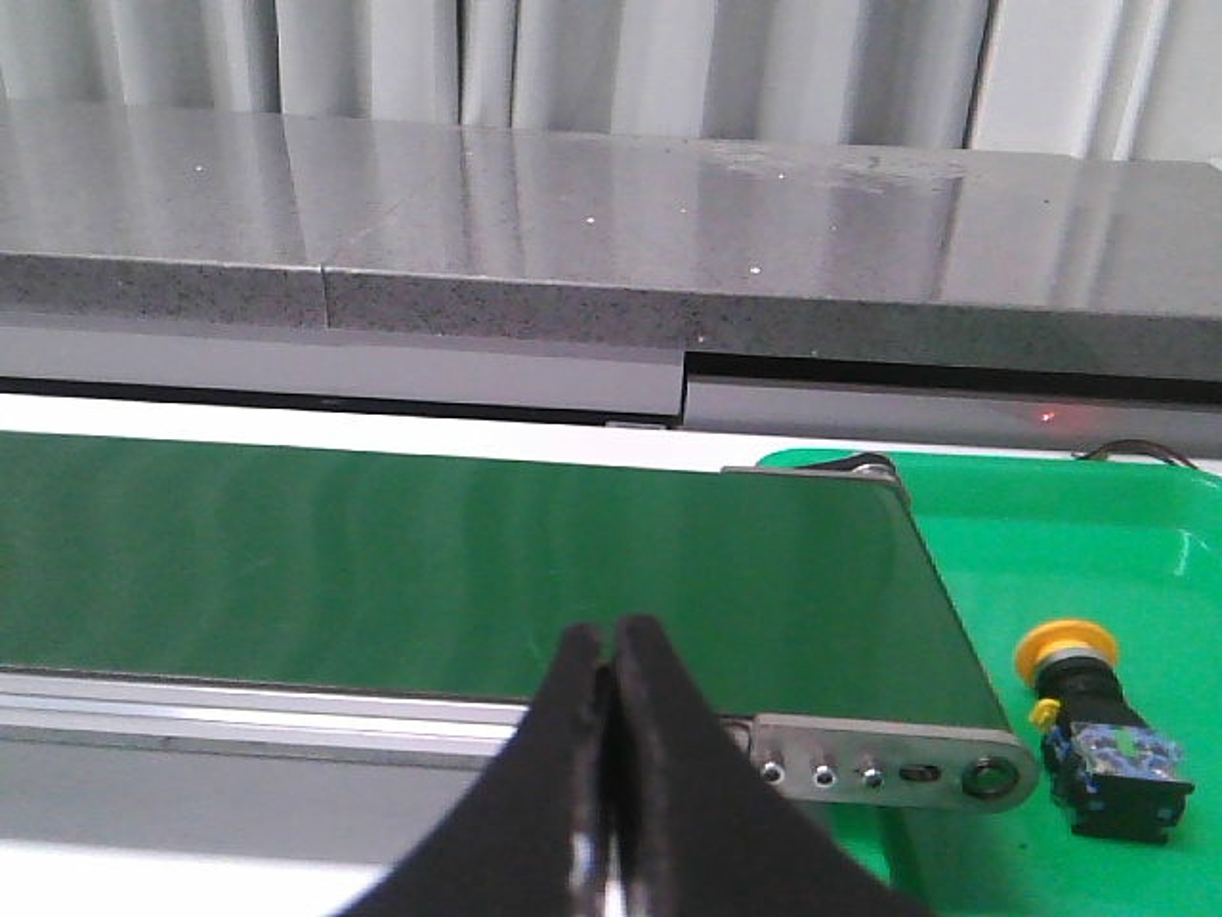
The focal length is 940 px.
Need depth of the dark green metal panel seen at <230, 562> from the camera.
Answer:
About 0.328 m.
